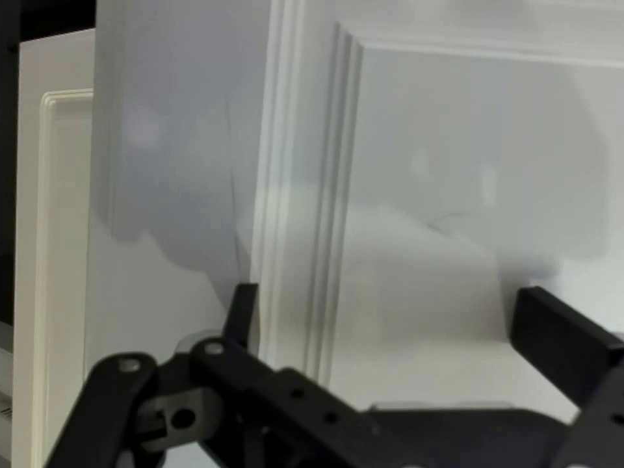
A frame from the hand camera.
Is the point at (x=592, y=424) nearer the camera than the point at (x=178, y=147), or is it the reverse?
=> the point at (x=592, y=424)
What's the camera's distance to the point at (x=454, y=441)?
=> around 87 millimeters
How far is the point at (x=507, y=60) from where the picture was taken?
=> around 151 millimeters
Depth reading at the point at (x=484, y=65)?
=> around 152 millimeters
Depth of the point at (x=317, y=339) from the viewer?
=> around 164 millimeters
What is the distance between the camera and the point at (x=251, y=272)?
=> around 164 millimeters
